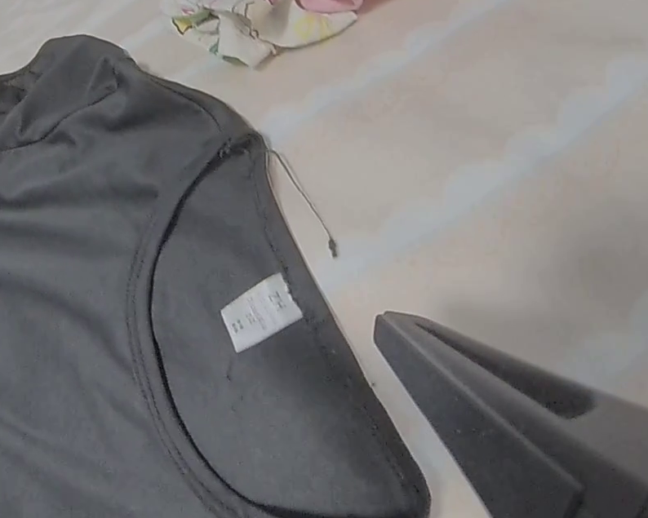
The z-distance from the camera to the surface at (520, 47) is eighteen centimetres.
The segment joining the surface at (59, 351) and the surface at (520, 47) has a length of twenty-seven centimetres.
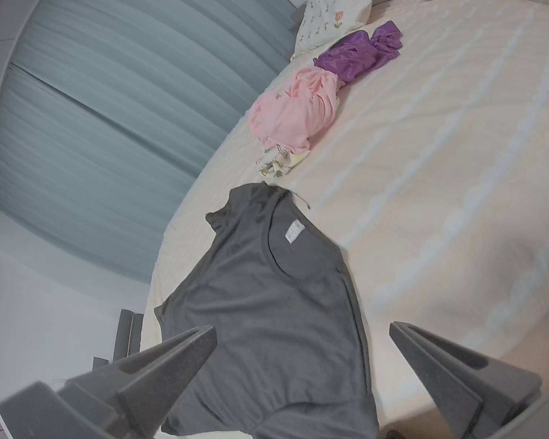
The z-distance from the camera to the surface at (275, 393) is seventeen centimetres.
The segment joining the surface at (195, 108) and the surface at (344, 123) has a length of one hundred forty-eight centimetres.
